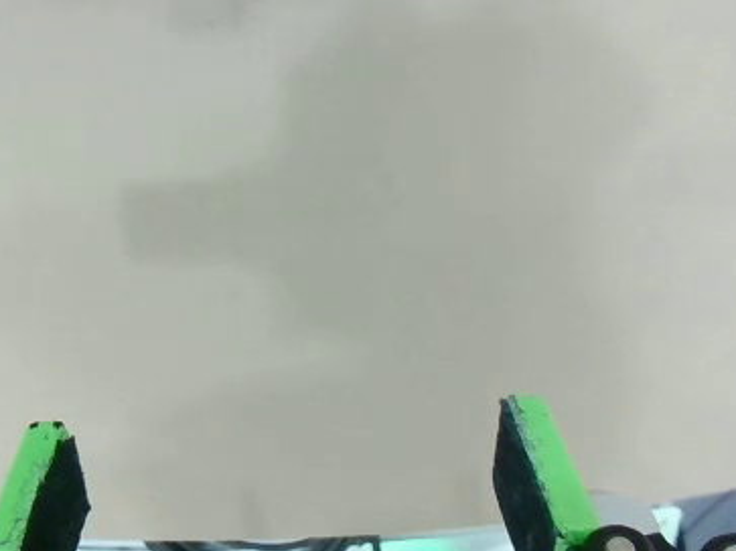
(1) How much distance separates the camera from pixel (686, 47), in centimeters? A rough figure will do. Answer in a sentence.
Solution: Relative to the camera, pixel (686, 47) sits at a depth of 23 centimeters.
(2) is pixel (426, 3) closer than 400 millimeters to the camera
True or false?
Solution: true
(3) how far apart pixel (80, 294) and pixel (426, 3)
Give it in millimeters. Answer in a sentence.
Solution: Between pixel (80, 294) and pixel (426, 3), the distance is 168 millimeters.
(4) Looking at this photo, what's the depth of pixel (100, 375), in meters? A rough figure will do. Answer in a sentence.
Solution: Along the camera's viewing axis, pixel (100, 375) is 0.28 meters out.
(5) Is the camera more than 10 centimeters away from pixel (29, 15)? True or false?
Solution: true
